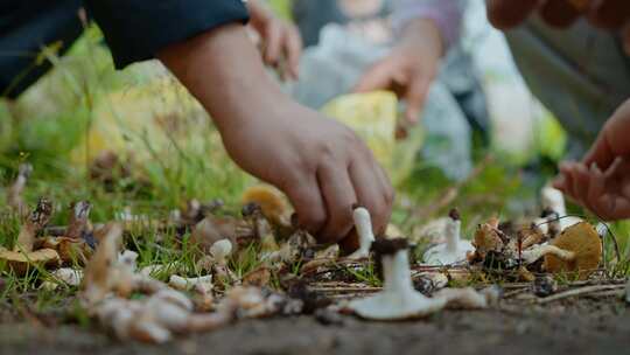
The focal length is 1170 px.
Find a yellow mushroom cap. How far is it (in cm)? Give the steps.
Pixel: (580, 249)
Edge pixels: (551, 272), (596, 231)
Apparent span = sqrt((596 - 551)**2 + (272 - 231)**2) = 61 px
Real span ~ 4.0 cm
Depth = focal length * real span / apparent span = 1170 * 4.0 / 61 = 76.7 cm
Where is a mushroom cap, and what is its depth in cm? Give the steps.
Pixel: (397, 306)
Edge pixels: (350, 307), (446, 303)
Apparent span = sqrt((446 - 350)**2 + (307 - 303)**2) = 96 px
Real span ~ 5.1 cm
Depth = focal length * real span / apparent span = 1170 * 5.1 / 96 = 62.2 cm
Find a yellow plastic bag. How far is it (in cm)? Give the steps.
Pixel: (378, 129)
Edge pixels: (344, 95), (412, 167)
Apparent span = sqrt((412 - 344)**2 + (167 - 95)**2) = 99 px
Real span ~ 11.4 cm
Depth = focal length * real span / apparent span = 1170 * 11.4 / 99 = 134.7 cm
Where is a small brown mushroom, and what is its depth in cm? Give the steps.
Pixel: (219, 231)
Edge pixels: (190, 236), (251, 228)
Apparent span = sqrt((251 - 190)**2 + (236 - 228)**2) = 62 px
Real span ~ 4.4 cm
Depth = focal length * real span / apparent span = 1170 * 4.4 / 62 = 83.0 cm
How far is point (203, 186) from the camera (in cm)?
107.9
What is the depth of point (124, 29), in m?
0.842
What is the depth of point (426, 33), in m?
1.538
